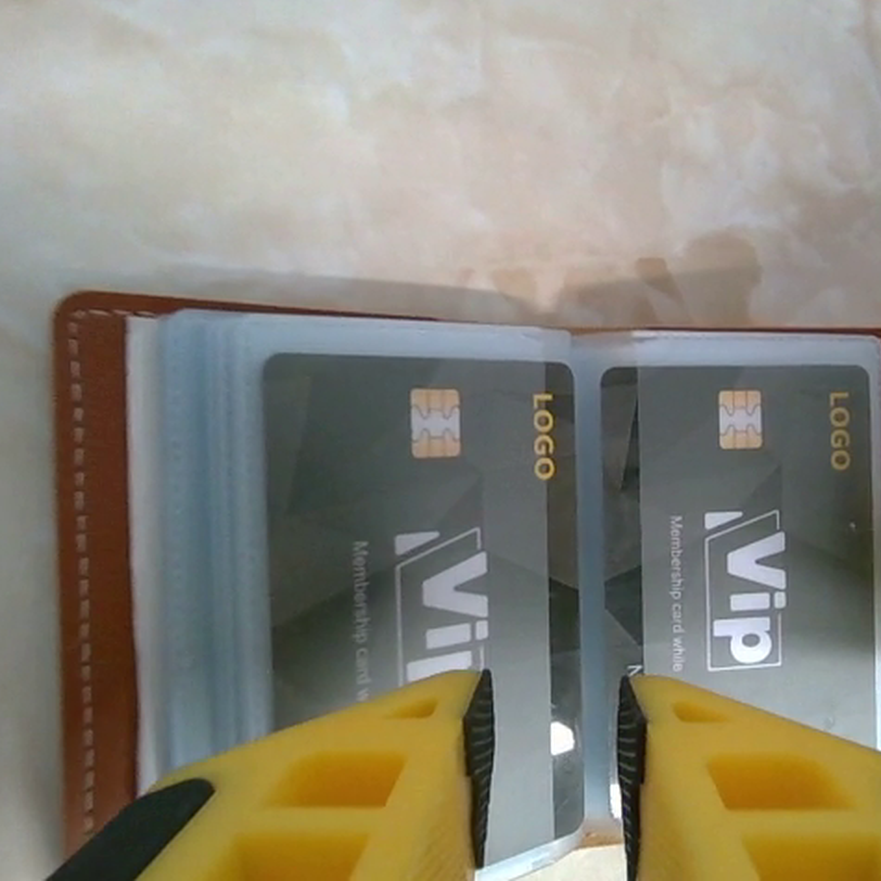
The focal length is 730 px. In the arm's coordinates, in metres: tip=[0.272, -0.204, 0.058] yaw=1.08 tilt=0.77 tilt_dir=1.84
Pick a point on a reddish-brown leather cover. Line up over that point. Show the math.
Reddish-brown leather cover: pixel (101, 713)
Where the gripper would land: (451, 660)
Offset right in the image ≈ -0.049 m
Offset up in the image ≈ -0.002 m
Image right, in the arm's axes = (cos(yaw), sin(yaw)) = (cos(1.08), sin(1.08)) = (0.471, 0.882)
Image up, in the arm's axes = (-sin(yaw), cos(yaw)) = (-0.882, 0.471)
Move = offset right × image right + offset up × image up = -0.049 × (0.471, 0.882) + (-0.002) × (-0.882, 0.471) = (-0.021, -0.044) m
Target = tip + move = (0.272, -0.204) + (-0.021, -0.044) = (0.251, -0.248) m
Length of the move = √((-0.021)² + (-0.044)²) = 0.049 m
Already lined up (within 0.02 m)? 0.049 ≥ 0.02, so no
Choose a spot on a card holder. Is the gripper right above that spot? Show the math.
Card holder: pixel (95, 483)
Where the gripper would land: (451, 660)
Offset right in the image ≈ -0.050 m
Offset up in the image ≈ 0.029 m
Image right, in the arm's axes = (cos(yaw), sin(yaw)) = (cos(1.08), sin(1.08)) = (0.471, 0.882)
Image up, in the arm's axes = (-sin(yaw), cos(yaw)) = (-0.882, 0.471)
Move = offset right × image right + offset up × image up = -0.050 × (0.471, 0.882) + 0.029 × (-0.882, 0.471) = (-0.049, -0.030) m
Target = tip + move = (0.272, -0.204) + (-0.049, -0.030) = (0.223, -0.234) m
Length of the move = √((-0.049)² + (-0.030)²) = 0.057 m
Lined up (within 0.02 m)? 0.057 ≥ 0.02, so no
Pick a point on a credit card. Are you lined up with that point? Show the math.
Credit card: pixel (421, 473)
Where the gripper would land: (451, 660)
Offset right in the image ≈ -0.006 m
Offset up in the image ≈ 0.031 m
Image right, in the arm's axes = (cos(yaw), sin(yaw)) = (cos(1.08), sin(1.08)) = (0.471, 0.882)
Image up, in the arm's axes = (-sin(yaw), cos(yaw)) = (-0.882, 0.471)
Move = offset right × image right + offset up × image up = -0.006 × (0.471, 0.882) + 0.031 × (-0.882, 0.471) = (-0.030, 0.009) m
Target = tip + move = (0.272, -0.204) + (-0.030, 0.009) = (0.242, -0.195) m
Length of the move = √((-0.030)² + 0.009²) = 0.031 m
Lined up (within 0.02 m)? 0.031 ≥ 0.02, so no
